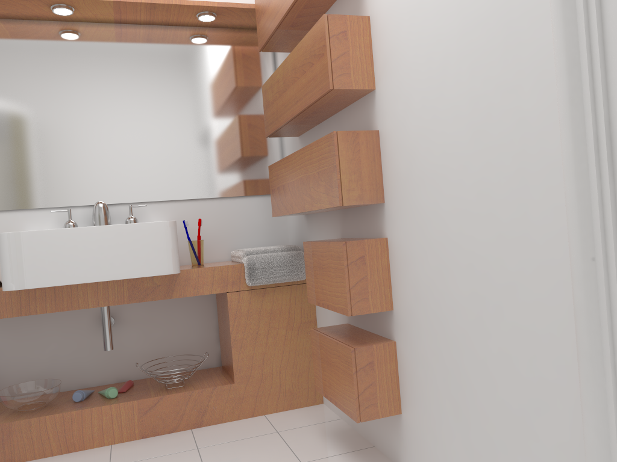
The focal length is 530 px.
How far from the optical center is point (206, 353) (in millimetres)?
2746

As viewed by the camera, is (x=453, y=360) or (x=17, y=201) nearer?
(x=453, y=360)

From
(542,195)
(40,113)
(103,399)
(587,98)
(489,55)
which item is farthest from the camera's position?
(40,113)

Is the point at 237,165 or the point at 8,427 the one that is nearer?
the point at 8,427

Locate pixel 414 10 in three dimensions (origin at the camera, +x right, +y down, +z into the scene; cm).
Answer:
(30, -63, 152)

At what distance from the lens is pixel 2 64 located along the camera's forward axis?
8.08 ft

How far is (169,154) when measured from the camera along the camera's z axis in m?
2.69

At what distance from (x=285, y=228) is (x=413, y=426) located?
1409mm

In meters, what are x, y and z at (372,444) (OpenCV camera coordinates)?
(0.24, 0.82, 2.05)

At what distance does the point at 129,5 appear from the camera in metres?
2.43

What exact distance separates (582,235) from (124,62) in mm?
2339

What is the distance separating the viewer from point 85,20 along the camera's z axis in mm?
2562

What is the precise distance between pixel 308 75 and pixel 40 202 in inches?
57.2

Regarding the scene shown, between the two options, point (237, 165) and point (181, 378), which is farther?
point (237, 165)

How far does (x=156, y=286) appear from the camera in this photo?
2.33m

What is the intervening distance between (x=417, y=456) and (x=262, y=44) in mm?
1850

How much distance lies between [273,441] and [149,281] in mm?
854

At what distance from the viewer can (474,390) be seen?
139 cm

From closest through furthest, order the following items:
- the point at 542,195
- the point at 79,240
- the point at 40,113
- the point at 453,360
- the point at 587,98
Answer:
the point at 587,98
the point at 542,195
the point at 453,360
the point at 79,240
the point at 40,113

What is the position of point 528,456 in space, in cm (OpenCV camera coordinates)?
(50, 51, 121)

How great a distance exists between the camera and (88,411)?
87.9 inches

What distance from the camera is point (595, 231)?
0.95 m

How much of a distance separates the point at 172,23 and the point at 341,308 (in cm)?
176
